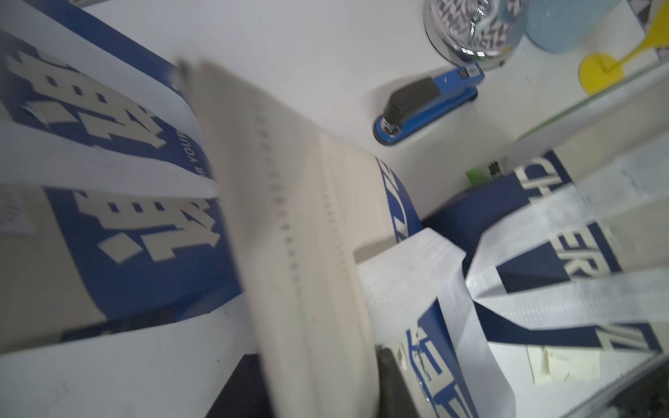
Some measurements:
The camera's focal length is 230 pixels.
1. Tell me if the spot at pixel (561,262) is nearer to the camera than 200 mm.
Yep
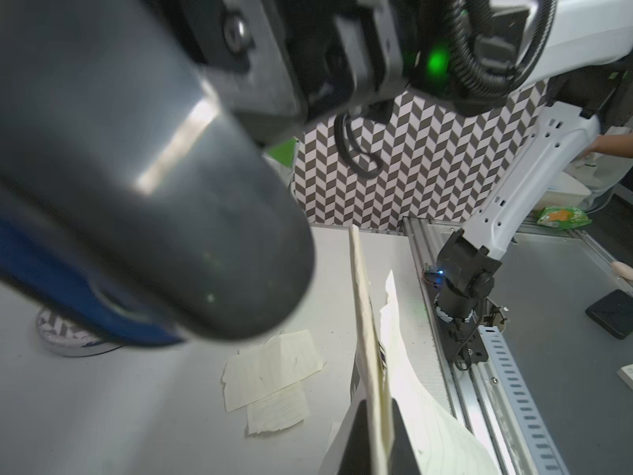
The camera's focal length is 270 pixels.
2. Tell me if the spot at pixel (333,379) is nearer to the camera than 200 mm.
Nope
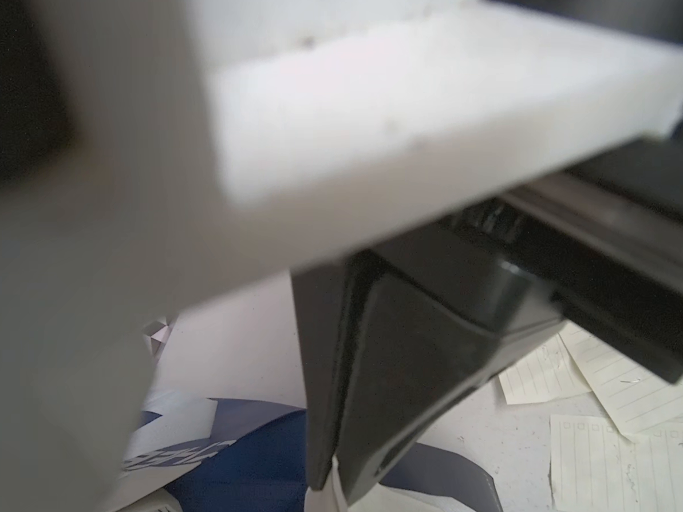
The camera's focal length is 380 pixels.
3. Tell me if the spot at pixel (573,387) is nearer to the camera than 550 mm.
Yep
